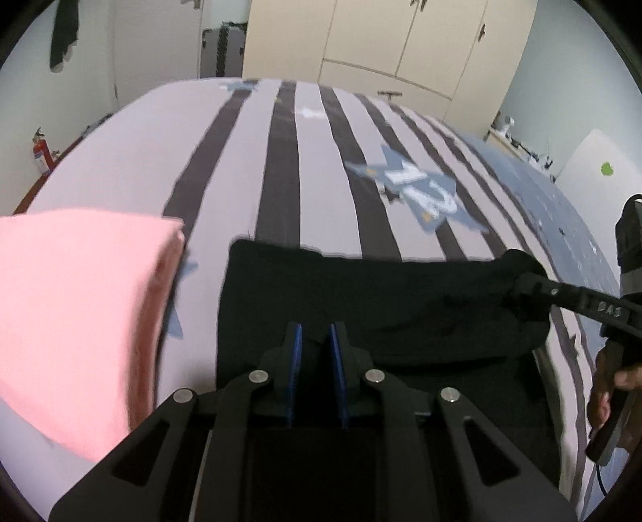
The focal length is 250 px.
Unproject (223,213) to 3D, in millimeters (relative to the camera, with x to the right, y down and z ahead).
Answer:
(-90, -47, 226)

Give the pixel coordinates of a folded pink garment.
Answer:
(80, 313)

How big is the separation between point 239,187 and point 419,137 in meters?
0.434

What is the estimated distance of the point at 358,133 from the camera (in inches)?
15.59

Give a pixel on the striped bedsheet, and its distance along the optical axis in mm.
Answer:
[280, 169], 285 mm

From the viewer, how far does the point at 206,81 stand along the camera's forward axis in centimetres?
50.7

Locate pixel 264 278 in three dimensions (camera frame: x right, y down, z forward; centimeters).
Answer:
(-4.0, 1.3, 18.5)

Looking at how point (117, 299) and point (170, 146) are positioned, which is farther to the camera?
point (170, 146)

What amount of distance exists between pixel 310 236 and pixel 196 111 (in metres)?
0.372

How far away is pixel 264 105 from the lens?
0.411 meters

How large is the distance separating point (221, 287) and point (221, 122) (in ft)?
1.035

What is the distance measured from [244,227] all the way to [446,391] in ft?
0.663

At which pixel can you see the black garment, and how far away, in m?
(361, 297), 0.184 m

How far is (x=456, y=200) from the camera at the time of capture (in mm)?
337

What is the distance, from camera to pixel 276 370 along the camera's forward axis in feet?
0.294

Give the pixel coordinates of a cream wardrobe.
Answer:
(401, 36)

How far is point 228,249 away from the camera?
0.651 feet

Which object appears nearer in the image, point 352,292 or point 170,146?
point 352,292

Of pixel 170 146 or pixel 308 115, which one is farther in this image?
pixel 308 115

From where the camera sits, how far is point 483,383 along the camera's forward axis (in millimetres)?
164

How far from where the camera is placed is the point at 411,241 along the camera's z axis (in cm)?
25.5
